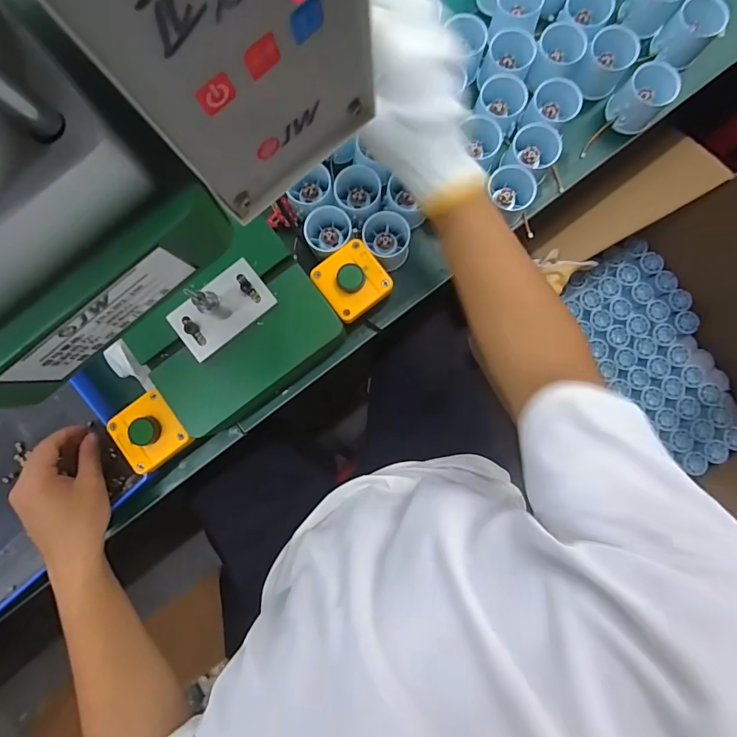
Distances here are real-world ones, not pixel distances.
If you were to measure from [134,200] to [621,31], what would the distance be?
578 mm

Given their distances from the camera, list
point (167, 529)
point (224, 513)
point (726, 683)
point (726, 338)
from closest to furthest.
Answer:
1. point (726, 683)
2. point (224, 513)
3. point (726, 338)
4. point (167, 529)

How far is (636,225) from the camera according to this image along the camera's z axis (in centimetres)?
81.2

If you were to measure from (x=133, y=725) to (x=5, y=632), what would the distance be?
4.087ft

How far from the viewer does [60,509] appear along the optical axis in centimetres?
41.7

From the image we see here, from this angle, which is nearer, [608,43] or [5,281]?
[5,281]

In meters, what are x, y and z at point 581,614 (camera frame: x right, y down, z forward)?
(0.095, 0.110, 0.201)

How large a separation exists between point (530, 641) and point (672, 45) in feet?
2.139

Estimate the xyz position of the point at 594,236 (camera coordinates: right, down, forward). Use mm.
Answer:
(428, -253, 812)

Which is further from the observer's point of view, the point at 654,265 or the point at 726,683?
the point at 654,265

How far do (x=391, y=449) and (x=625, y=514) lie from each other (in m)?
0.467

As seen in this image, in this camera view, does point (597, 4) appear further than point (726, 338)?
No

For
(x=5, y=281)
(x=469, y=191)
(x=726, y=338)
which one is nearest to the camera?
(x=5, y=281)

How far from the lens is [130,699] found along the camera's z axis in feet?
1.367

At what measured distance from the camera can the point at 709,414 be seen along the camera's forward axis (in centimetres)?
108.4

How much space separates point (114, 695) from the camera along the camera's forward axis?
41.1cm

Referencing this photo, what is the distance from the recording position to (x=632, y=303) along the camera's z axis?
110.9cm

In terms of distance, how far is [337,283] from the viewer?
0.441 m

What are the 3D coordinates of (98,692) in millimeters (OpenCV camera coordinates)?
(-251, 300, 405)

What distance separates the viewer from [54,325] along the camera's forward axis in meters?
0.149

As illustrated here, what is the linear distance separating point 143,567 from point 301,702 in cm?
122.3

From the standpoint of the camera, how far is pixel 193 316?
42.7 centimetres

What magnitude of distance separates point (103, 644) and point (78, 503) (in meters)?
0.134
